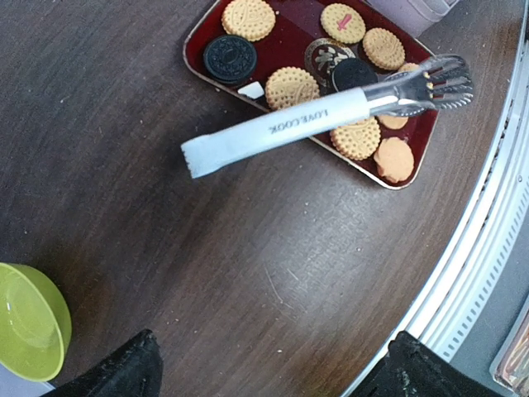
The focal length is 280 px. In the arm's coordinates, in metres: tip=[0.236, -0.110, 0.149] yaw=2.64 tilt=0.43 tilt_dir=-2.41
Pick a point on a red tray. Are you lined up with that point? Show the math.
Red tray: pixel (291, 45)
Going straight down, the gripper lands at: (250, 265)
Error right in the picture ≈ 0.035 m
Error up in the picture ≈ 0.200 m
Picture right, in the arm's axes = (cos(yaw), sin(yaw)) = (cos(2.64), sin(2.64)) = (-0.877, 0.481)
Picture up, in the arm's axes = (-sin(yaw), cos(yaw)) = (-0.481, -0.877)
Move = error right × picture right + error up × picture up = 0.035 × (-0.877, 0.481) + 0.200 × (-0.481, -0.877) = (-0.127, -0.159) m
Goal = tip + move = (0.236, -0.110) + (-0.127, -0.159) = (0.109, -0.269) m
Length of the move = √((-0.127)² + (-0.159)²) = 0.203 m
Lined up (within 0.02 m)? 0.203 ≥ 0.02, so no
